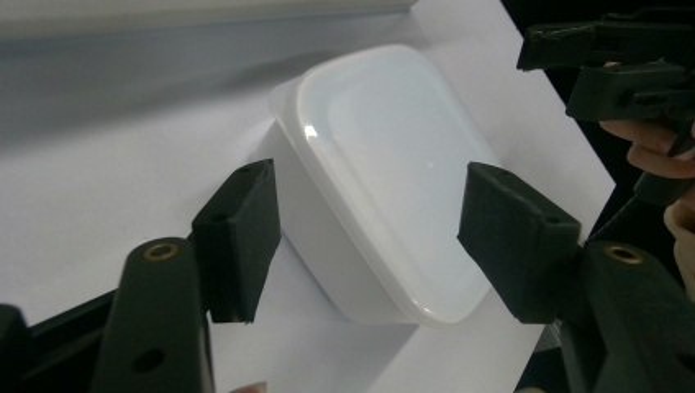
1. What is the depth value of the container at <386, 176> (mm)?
148
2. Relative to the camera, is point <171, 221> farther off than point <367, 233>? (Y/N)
Y
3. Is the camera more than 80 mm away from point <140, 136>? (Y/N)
Y
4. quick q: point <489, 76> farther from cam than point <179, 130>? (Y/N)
Y
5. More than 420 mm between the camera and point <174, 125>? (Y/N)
N
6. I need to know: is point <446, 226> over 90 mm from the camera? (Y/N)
Y
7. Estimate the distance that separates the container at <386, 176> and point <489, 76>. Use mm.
302
